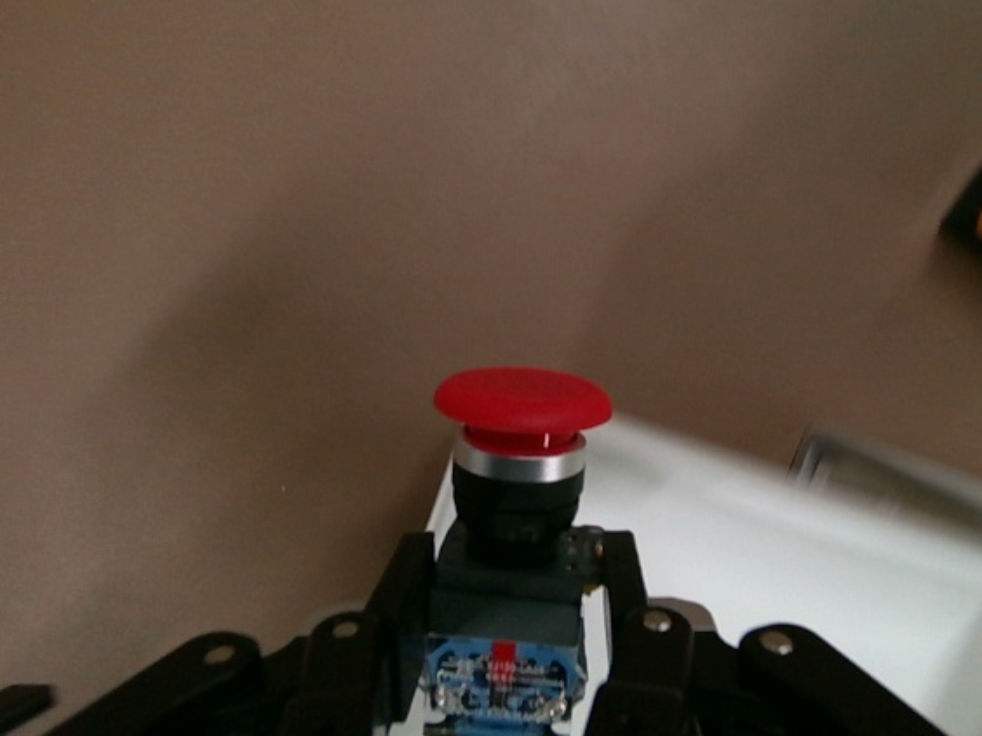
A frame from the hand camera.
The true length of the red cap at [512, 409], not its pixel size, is 35 mm.
